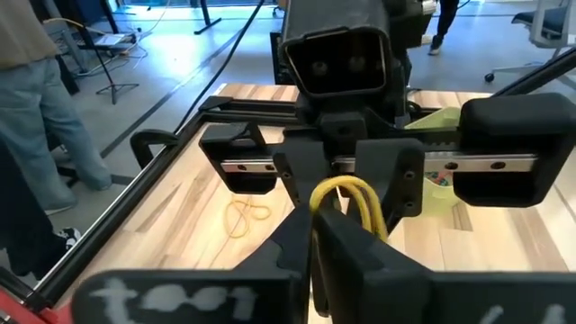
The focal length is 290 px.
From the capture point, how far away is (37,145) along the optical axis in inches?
54.94

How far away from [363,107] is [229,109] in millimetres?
542

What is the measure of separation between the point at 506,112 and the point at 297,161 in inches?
3.70

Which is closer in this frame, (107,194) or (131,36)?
(107,194)

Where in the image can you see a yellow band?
[349,201]

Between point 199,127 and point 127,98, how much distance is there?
8.147 ft

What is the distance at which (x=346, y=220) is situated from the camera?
8.7 centimetres

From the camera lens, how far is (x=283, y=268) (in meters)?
0.060

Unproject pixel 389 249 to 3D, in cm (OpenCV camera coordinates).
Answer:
(2.4, 2.0, 6.9)

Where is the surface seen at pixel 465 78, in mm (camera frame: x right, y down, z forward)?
(1479, -730, 2431)

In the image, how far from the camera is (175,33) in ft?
13.511

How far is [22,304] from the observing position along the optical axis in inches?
9.31

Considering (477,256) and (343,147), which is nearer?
(343,147)

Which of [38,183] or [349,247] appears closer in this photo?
[349,247]

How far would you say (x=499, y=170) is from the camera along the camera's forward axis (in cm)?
14.0

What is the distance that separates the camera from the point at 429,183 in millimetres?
366

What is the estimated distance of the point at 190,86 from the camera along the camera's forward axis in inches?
108.92

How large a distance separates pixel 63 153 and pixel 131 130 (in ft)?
1.587
